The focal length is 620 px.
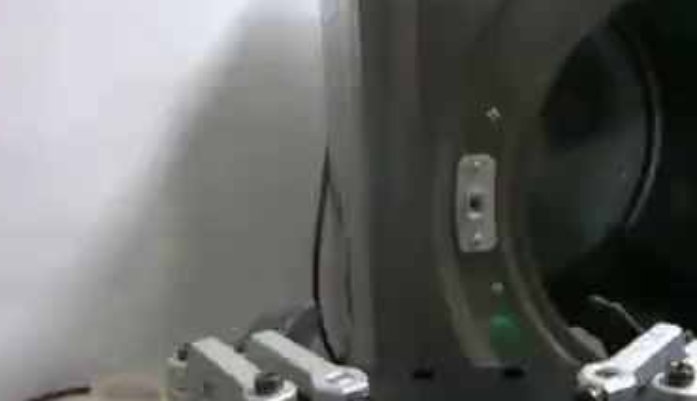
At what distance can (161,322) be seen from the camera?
130.0 centimetres

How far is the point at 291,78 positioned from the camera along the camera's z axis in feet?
4.022

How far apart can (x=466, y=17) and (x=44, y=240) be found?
41.24 inches

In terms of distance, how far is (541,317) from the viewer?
52.3cm

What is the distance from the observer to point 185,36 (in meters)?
1.206

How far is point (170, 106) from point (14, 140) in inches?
11.25

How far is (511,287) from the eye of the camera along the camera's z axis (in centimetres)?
51.6

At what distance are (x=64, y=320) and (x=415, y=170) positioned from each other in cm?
101.5

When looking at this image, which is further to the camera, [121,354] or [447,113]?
[121,354]

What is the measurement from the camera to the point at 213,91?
1225mm

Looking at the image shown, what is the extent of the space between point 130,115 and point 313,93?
1.133 ft

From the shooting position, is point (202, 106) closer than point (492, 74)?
No

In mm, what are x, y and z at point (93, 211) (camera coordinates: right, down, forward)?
(-480, 18, 1254)

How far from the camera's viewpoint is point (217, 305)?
1.299 m

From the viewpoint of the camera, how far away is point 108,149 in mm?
1235

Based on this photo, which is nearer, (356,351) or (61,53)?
(356,351)

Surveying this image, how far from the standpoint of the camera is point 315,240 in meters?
1.278

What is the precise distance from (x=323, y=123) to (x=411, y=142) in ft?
2.444

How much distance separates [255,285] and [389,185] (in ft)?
2.697

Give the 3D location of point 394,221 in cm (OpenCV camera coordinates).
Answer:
(4.1, 1.7, 52.6)

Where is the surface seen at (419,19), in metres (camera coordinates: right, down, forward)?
(0.057, -0.143, 0.481)
